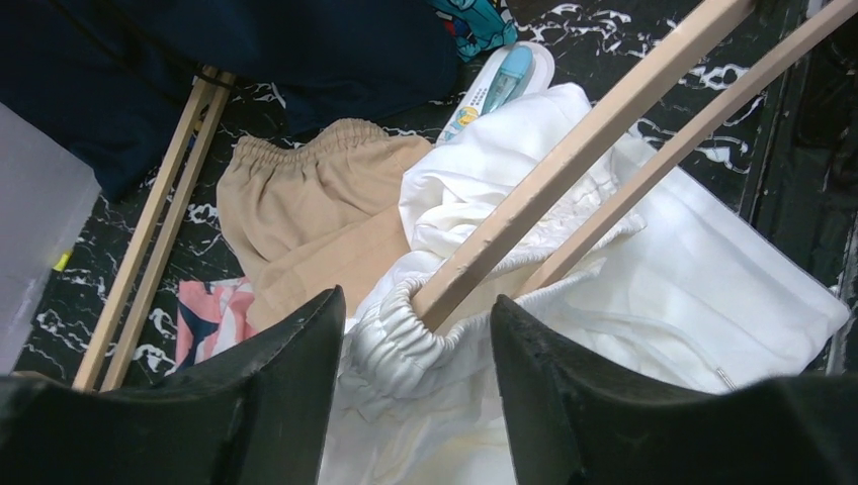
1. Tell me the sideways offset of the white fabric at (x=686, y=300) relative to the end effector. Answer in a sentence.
The left/right gap between the gripper fingers and the white fabric measures 7.9 inches to the right.
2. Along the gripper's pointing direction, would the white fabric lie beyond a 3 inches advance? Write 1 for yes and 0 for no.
1
